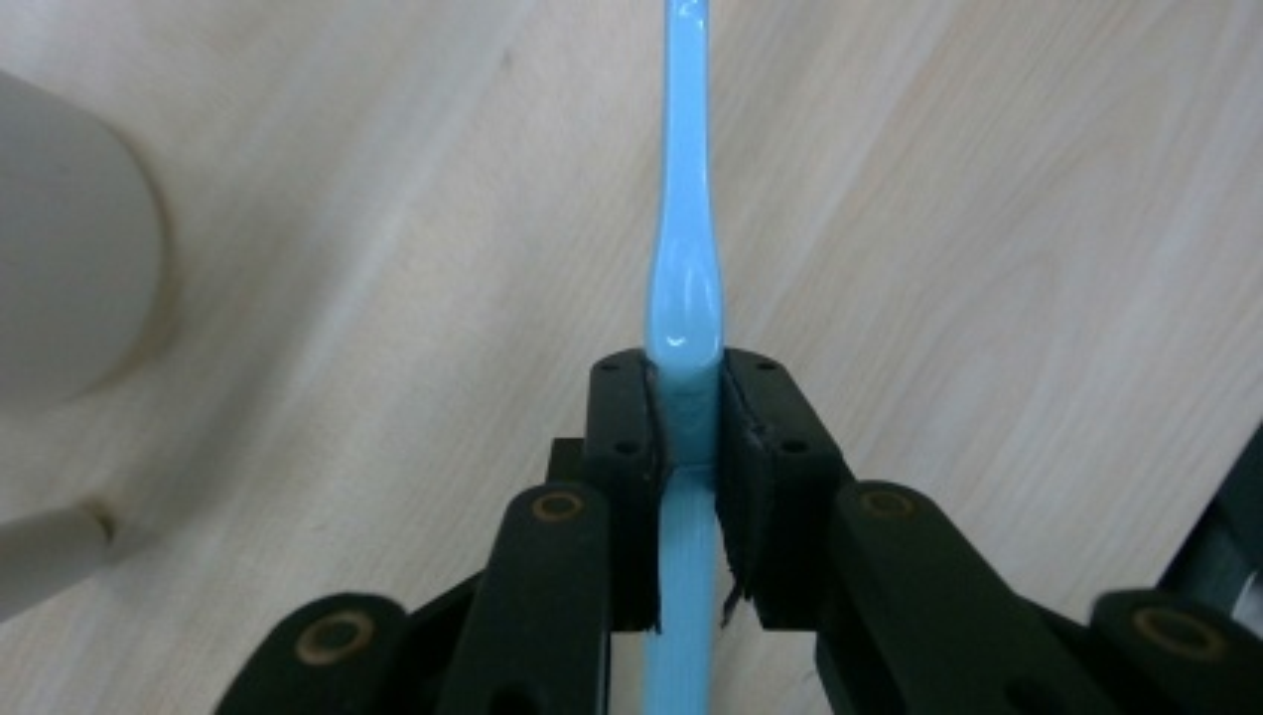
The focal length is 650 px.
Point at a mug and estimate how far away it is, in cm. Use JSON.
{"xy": [58, 281], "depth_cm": 11.1}
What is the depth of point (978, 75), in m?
0.143
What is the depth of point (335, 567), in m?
0.146
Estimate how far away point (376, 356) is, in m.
0.144
